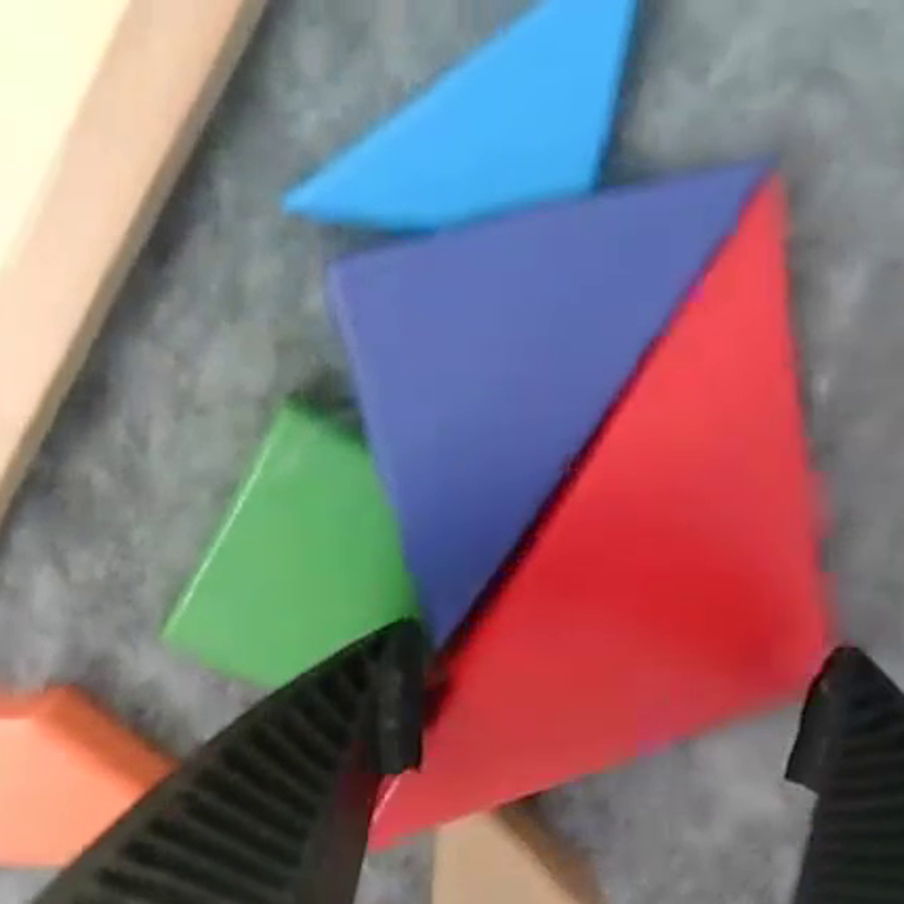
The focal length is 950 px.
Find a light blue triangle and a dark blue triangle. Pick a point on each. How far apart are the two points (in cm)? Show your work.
Light blue triangle: pixel (490, 127), depth ~ 10.3 cm
Dark blue triangle: pixel (514, 400), depth ~ 11.0 cm
Difference in the image plane ~ 2.9 cm
Depth difference = 11.0 - 10.3 = 0.7 cm
Straight-line distance = sqrt(difference in the image plane**2 + depth difference**2) = sqrt(2.9**2 + 0.7**2) = 3.0 cm
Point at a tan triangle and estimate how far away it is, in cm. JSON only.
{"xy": [490, 902], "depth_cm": 13.7}
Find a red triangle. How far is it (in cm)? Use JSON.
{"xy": [656, 566], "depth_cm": 11.8}
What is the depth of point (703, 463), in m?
0.114
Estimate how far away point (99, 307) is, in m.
0.110
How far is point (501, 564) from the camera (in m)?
0.120
